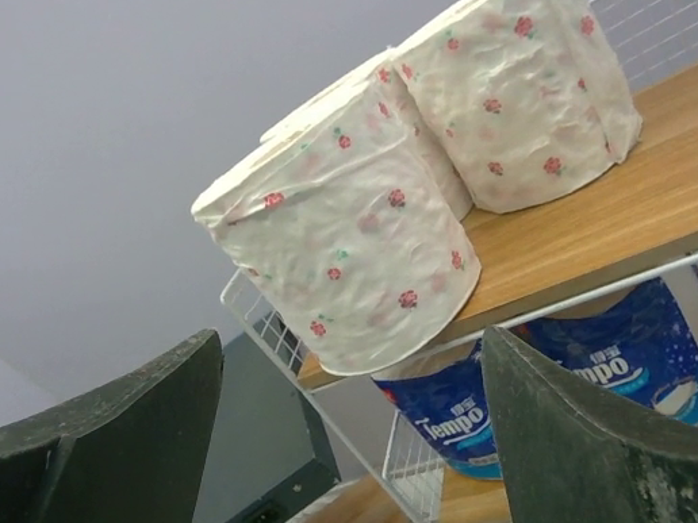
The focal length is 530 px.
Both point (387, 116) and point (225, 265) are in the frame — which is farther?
point (225, 265)

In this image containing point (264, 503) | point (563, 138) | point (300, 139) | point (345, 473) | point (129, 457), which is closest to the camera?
point (129, 457)

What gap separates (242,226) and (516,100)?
158 millimetres

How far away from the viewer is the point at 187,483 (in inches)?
4.69

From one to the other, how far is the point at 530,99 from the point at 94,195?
1.942ft

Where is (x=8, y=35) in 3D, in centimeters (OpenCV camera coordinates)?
(-38.4, -25.5, 61.5)

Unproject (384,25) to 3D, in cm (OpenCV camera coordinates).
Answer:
(3.4, -22.6, 50.8)

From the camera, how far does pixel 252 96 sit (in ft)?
1.908

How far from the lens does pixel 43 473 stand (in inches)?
2.75

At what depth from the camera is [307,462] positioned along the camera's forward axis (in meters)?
0.453

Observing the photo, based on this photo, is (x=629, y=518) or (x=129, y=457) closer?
(x=629, y=518)

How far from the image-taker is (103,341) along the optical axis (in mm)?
826

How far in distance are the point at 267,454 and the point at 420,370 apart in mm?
224

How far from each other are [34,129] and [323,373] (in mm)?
564

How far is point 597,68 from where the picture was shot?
0.279 meters

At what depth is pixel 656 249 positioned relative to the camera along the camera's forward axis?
0.725 ft

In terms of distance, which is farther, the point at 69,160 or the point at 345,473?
the point at 345,473

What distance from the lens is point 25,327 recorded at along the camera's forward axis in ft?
2.791

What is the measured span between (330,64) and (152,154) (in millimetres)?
251

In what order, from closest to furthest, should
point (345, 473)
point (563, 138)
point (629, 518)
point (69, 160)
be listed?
point (629, 518) < point (563, 138) < point (69, 160) < point (345, 473)

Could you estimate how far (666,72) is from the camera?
1.241 feet

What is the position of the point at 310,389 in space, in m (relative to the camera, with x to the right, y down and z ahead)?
(-0.023, 0.077, 0.320)

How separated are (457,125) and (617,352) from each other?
15.9cm
